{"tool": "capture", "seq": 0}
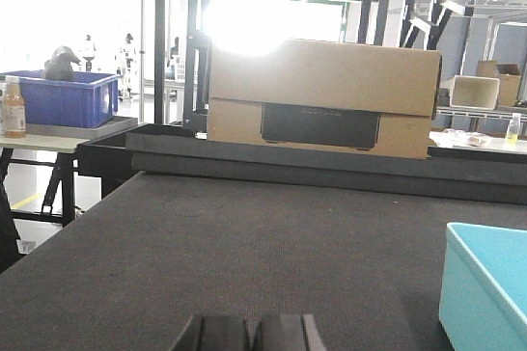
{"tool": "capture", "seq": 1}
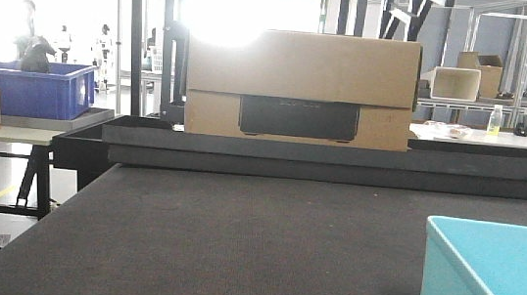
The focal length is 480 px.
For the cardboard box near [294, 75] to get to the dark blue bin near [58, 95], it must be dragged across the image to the left.
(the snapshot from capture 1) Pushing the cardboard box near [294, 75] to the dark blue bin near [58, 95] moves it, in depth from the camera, farther
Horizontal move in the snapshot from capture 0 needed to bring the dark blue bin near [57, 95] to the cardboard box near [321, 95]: right.
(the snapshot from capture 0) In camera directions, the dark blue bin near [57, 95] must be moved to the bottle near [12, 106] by 10.2 cm left, 6.8 cm down and 13.1 cm back.
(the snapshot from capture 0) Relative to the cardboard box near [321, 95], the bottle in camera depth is farther.
